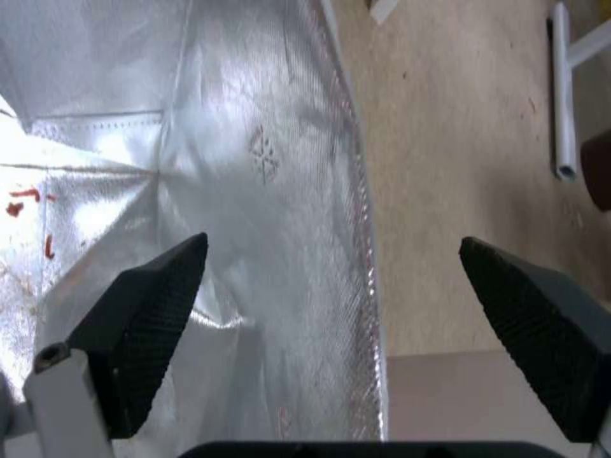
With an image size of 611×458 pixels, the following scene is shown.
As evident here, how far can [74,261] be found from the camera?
0.924 feet

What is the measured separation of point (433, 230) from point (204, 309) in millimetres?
382

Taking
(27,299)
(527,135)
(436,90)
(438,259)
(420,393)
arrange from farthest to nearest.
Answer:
(527,135)
(436,90)
(438,259)
(420,393)
(27,299)

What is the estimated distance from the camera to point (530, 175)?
2.397 feet

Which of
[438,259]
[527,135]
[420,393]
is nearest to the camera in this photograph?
[420,393]

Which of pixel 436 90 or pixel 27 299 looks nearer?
pixel 27 299

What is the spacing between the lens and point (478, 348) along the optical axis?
0.517m

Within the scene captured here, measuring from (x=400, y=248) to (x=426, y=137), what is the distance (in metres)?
0.188

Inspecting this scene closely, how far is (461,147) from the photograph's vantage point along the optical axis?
24.05 inches

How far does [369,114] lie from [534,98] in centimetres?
63.0

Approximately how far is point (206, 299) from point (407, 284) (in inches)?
11.71

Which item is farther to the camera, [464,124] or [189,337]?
[464,124]

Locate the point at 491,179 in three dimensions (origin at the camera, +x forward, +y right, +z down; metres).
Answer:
(0.643, 0.391, -0.081)

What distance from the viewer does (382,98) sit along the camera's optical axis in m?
0.522

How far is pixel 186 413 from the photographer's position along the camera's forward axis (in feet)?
0.988

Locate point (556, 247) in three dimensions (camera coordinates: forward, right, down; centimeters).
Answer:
(74.2, 61.1, 2.9)

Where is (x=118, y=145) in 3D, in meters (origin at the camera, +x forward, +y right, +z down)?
(0.303, -0.184, -0.064)

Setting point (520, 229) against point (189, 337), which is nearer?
point (189, 337)

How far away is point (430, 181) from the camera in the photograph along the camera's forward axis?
1.775 ft

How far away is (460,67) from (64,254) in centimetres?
73.8

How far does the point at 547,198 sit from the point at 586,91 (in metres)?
0.495

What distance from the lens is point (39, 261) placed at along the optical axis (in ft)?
0.887

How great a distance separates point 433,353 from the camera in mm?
471
